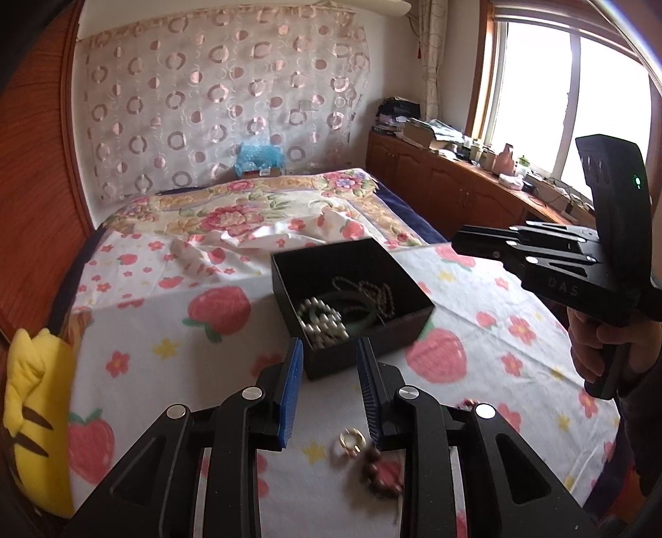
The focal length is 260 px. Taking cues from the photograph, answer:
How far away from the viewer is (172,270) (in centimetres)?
68.2

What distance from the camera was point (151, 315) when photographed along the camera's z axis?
247 millimetres

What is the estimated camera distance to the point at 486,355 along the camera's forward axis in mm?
250

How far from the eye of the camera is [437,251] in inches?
15.94

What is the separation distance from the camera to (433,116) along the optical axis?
163.3 cm

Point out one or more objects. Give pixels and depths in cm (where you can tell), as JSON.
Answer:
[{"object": "gold ring", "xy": [352, 440]}, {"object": "strawberry-print bedsheet", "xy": [173, 331], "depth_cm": 23.7}, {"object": "black box", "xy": [352, 285], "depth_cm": 31.5}, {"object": "pearl necklace", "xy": [320, 320]}]

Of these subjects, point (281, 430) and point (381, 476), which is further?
point (381, 476)

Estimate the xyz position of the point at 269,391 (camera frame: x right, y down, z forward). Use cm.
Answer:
(-2.2, 3.8, 8.2)

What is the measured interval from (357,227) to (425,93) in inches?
67.04

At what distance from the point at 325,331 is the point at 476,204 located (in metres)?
1.414

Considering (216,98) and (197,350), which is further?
(216,98)

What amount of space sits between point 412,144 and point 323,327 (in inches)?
71.38

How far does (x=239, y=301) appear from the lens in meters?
0.282

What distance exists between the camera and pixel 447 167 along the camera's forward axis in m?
1.376

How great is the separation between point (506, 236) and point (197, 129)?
197.1 cm

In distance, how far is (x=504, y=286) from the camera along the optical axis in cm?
35.3

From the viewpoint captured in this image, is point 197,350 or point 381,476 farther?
point 197,350

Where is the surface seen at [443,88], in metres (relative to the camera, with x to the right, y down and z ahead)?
(0.927, -1.588, 1.488)
